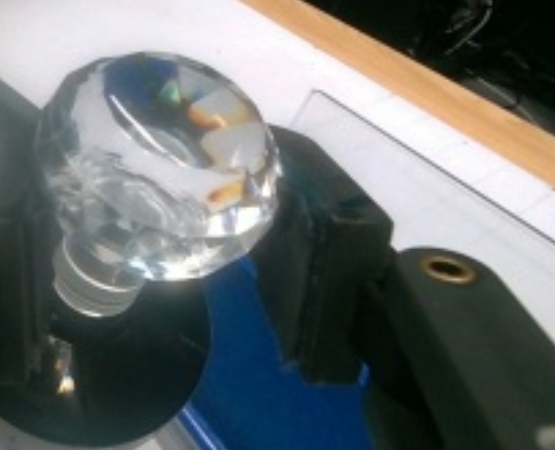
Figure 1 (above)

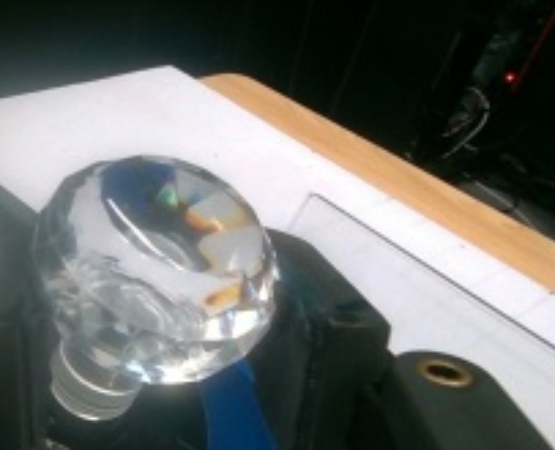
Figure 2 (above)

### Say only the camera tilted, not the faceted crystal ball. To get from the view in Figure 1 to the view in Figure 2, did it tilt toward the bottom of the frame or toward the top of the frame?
toward the top of the frame

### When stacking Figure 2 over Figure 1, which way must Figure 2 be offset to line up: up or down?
up

